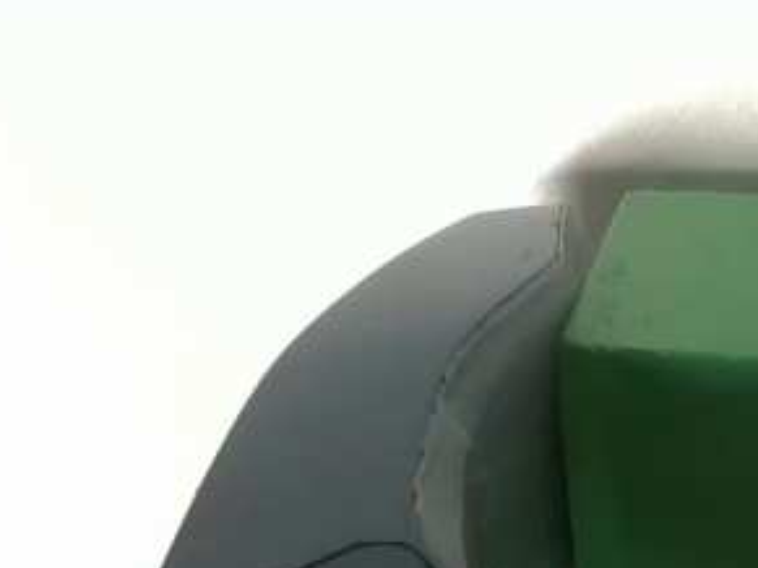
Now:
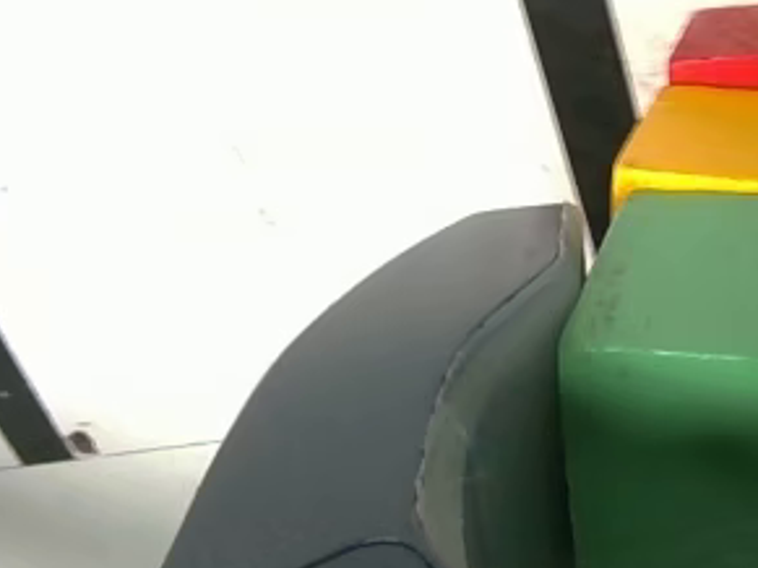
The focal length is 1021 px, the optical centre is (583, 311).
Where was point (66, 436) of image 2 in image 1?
out of view
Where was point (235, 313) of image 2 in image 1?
out of view
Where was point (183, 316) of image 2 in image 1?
out of view
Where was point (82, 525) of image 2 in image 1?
out of view
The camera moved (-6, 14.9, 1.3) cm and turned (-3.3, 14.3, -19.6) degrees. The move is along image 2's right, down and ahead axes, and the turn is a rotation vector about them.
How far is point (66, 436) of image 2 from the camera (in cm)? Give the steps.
Match in image 1: out of view, so can't triangulate
Depth ≈ 29.3 cm
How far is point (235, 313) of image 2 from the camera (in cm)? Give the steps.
Match in image 1: out of view, so can't triangulate
Depth ≈ 26.1 cm
